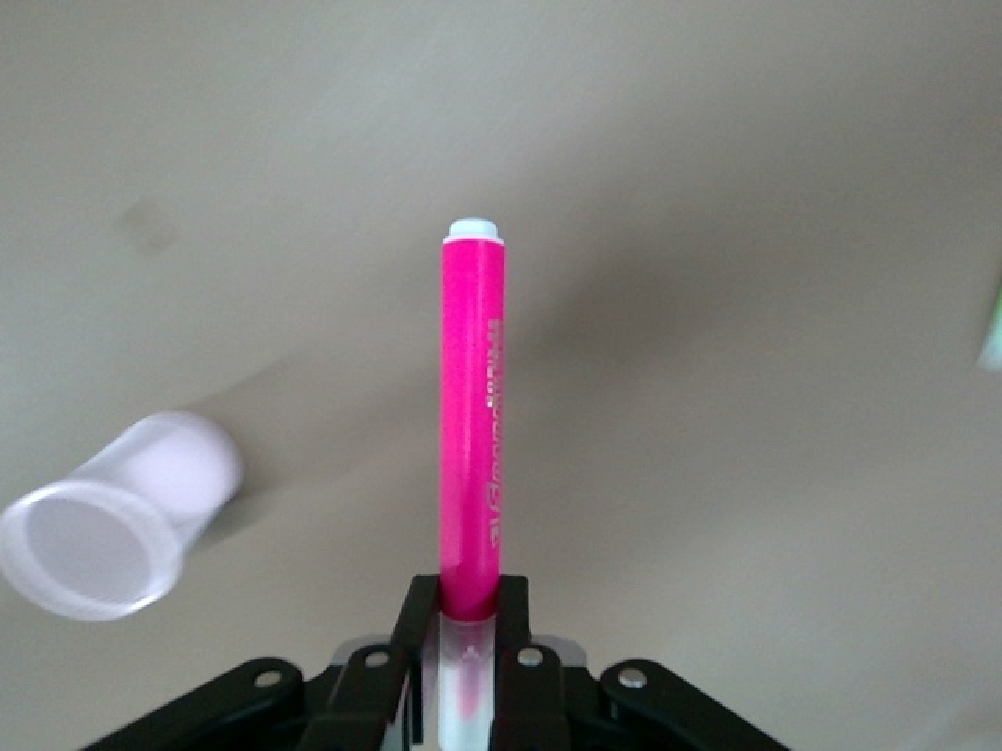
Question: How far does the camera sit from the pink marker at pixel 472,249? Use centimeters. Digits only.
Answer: 14

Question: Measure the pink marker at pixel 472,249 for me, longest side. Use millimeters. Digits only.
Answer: 96

